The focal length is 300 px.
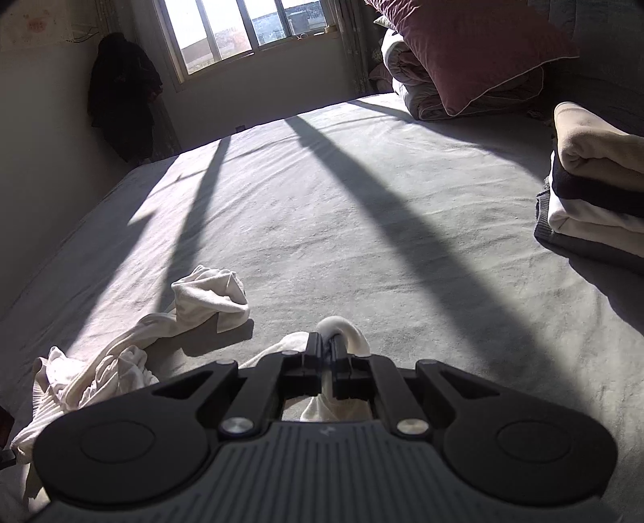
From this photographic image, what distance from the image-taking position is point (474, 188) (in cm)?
41.5

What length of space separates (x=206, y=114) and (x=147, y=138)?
1.822 feet

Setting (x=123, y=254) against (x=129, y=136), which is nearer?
(x=123, y=254)

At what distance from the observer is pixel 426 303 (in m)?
0.281

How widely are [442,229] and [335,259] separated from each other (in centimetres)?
14.3

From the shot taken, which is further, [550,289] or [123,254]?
[123,254]

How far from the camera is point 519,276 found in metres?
0.270

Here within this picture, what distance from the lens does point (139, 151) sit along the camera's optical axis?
191.4 centimetres

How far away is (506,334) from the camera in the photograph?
0.738 ft

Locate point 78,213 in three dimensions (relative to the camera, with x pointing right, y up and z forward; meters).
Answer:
(-1.705, 0.372, 1.521)

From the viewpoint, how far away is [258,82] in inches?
81.85

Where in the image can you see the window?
(241,28)

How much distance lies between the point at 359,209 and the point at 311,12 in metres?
2.455

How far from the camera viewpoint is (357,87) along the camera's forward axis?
6.469 ft

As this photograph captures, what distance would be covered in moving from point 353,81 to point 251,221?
2.000 meters

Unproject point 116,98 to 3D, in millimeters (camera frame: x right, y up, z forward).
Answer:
(-1625, 1315, 1620)

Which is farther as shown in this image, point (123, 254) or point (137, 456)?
point (123, 254)

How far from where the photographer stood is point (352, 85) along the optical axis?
207.8 cm
